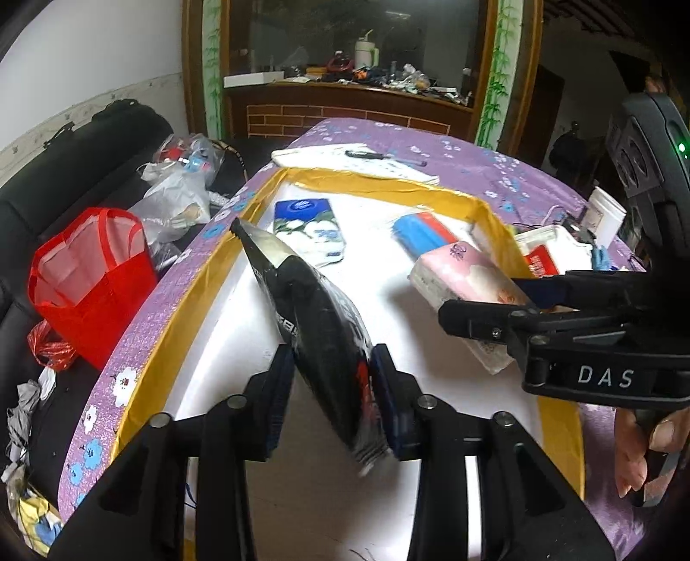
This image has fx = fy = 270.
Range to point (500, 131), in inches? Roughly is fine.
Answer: Approx. 41 inches.
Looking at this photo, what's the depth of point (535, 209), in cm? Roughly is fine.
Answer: Approx. 37 centimetres.
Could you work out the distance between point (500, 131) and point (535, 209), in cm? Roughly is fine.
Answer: Approx. 111 centimetres.
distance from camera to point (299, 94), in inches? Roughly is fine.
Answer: Approx. 38 inches.
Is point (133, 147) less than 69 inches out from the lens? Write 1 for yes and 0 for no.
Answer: 1
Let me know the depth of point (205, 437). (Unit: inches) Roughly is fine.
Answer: Approx. 2 inches.
